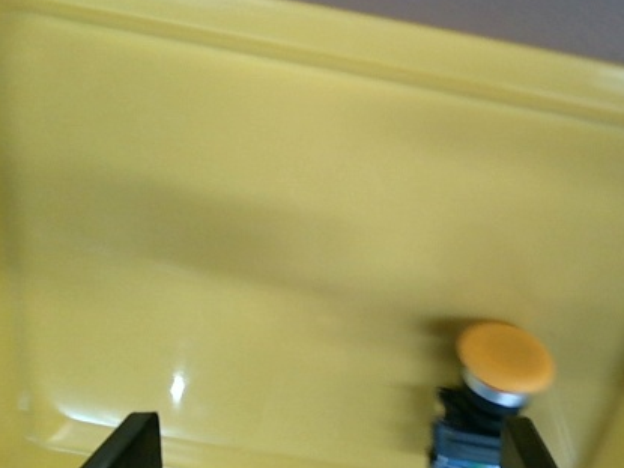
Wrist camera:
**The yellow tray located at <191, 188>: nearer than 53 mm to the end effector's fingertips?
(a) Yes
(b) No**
(b) No

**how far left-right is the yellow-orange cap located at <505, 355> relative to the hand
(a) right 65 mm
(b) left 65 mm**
(a) right 65 mm

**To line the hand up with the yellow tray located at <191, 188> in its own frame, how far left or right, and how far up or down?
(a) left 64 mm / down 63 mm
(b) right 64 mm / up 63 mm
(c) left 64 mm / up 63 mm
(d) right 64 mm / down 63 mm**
(c) left 64 mm / up 63 mm

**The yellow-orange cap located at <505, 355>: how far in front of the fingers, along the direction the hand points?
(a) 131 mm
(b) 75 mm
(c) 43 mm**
(b) 75 mm

